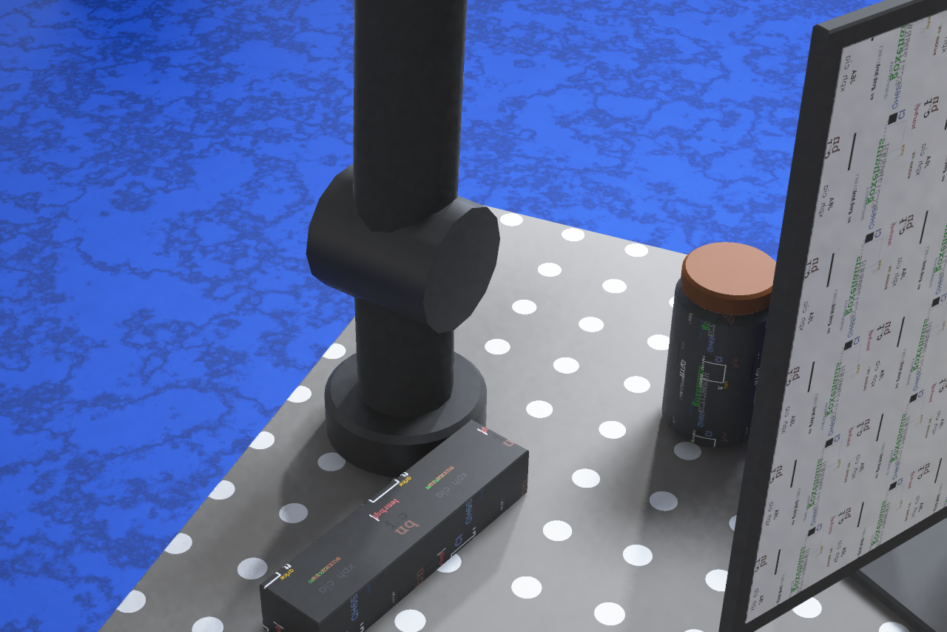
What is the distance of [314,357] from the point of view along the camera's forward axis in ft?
7.199

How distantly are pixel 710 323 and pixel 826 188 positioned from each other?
0.344 m

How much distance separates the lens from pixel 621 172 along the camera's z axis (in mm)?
2593

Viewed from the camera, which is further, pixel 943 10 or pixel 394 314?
pixel 394 314

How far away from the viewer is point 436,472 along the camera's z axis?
37.74 inches

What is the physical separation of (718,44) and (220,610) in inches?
87.90

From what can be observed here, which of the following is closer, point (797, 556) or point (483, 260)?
point (797, 556)

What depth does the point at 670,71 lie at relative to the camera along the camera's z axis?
2.872 metres

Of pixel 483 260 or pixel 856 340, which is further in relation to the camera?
pixel 483 260

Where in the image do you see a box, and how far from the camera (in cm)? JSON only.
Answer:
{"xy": [398, 536], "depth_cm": 91.5}

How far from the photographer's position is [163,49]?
2908 millimetres

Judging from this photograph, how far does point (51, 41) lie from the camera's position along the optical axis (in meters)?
2.930

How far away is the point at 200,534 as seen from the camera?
3.164 feet

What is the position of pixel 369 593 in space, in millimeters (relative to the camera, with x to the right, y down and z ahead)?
(-58, 154, 891)

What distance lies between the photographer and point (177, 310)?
2.275 metres

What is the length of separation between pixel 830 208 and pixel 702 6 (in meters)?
2.525

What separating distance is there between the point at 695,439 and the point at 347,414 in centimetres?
22.3

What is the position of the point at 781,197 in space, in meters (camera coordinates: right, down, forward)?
(0.489, -0.189, 2.540)
